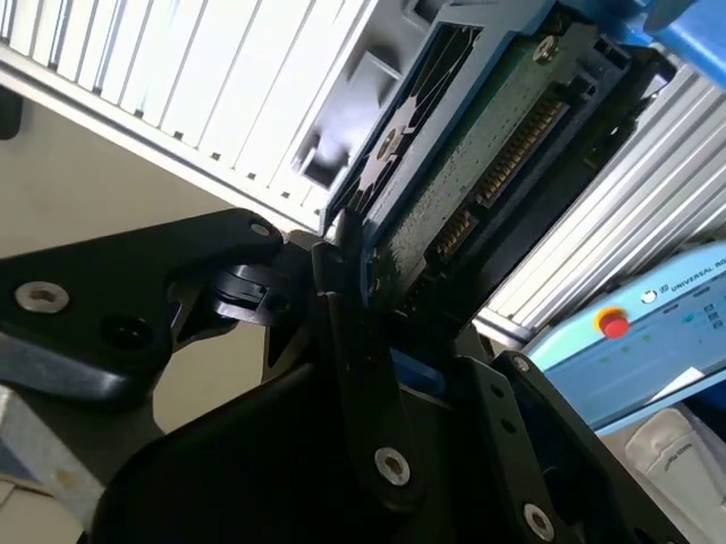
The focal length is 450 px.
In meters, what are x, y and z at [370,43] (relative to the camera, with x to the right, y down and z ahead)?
(0.008, -0.203, 0.402)

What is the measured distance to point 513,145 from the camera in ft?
0.327

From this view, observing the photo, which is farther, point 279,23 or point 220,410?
point 279,23

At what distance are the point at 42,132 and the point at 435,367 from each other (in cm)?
155.8

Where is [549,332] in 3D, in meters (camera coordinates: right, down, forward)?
(0.229, 0.077, 0.544)

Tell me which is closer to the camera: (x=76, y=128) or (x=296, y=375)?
(x=296, y=375)

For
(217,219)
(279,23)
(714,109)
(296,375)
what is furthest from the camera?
(714,109)

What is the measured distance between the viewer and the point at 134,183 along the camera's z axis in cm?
136.6

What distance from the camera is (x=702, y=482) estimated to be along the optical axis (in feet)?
2.722

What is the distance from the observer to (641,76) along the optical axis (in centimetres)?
8.8

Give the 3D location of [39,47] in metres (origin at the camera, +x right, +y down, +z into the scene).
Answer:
(-0.298, -0.206, 0.411)

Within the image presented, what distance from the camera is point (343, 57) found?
41.2 centimetres

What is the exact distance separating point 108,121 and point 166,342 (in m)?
0.470

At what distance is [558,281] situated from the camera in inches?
21.33

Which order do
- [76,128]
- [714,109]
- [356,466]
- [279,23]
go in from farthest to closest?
[76,128], [714,109], [279,23], [356,466]

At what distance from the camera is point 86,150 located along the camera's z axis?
1.312 meters

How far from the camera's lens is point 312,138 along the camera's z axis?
0.449 metres

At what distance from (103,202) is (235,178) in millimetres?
1159

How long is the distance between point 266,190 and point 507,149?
0.412 meters

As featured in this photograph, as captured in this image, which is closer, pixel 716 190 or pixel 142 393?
pixel 142 393

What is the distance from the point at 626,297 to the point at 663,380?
6.42 inches

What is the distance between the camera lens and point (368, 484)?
0.064 meters

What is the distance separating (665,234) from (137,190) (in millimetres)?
1370
